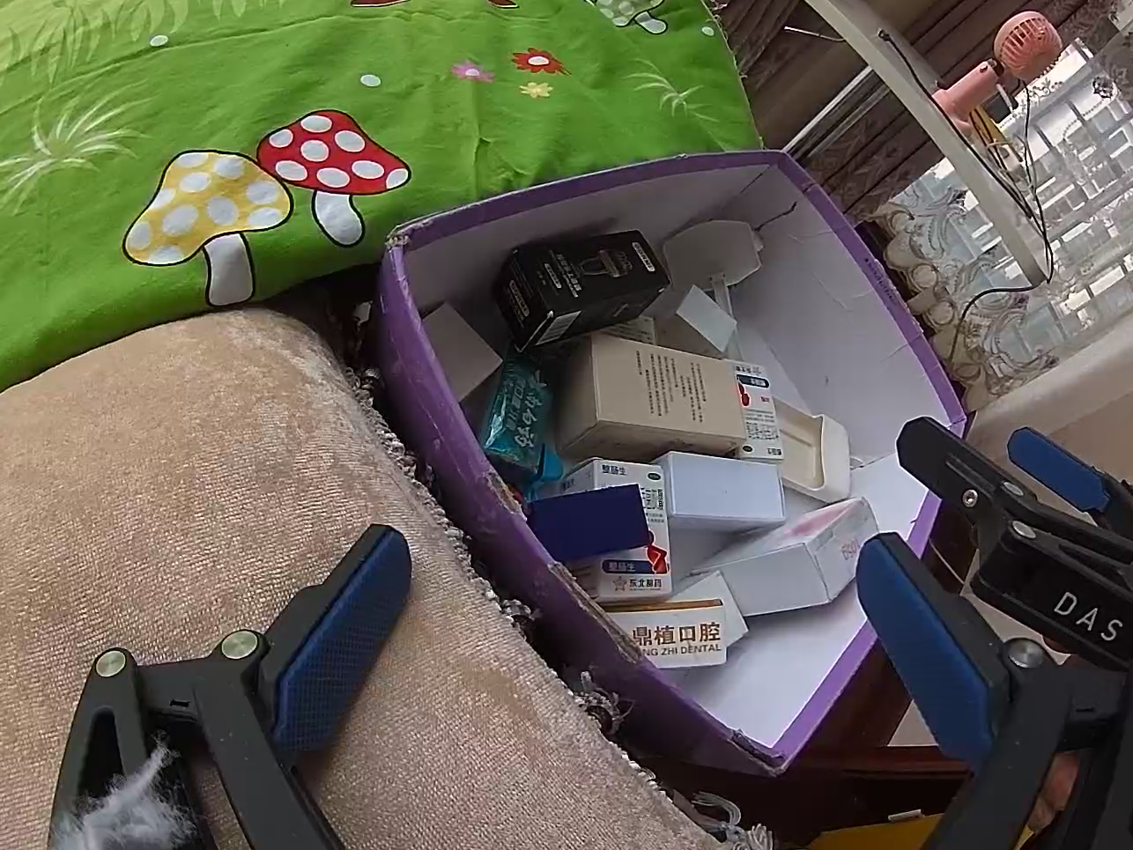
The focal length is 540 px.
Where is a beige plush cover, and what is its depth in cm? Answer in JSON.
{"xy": [448, 777], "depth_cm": 7.1}
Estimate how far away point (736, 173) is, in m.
0.34
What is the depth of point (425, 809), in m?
0.06
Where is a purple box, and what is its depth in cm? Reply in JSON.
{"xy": [840, 343], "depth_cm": 39.5}
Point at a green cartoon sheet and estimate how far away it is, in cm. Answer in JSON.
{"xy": [223, 49], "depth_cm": 16.5}
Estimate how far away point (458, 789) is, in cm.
7.1
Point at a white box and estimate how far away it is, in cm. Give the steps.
Pixel: (712, 495)
Opposite edges: (719, 531), (720, 457)
Size in the image = √((720 − 719)² + (531 − 457)²) = 74 px
Physical size ≈ 4.1 cm
Distance from the camera = focal length × physical size / size in the image = 540 × 4.1 / 74 = 29.9 cm
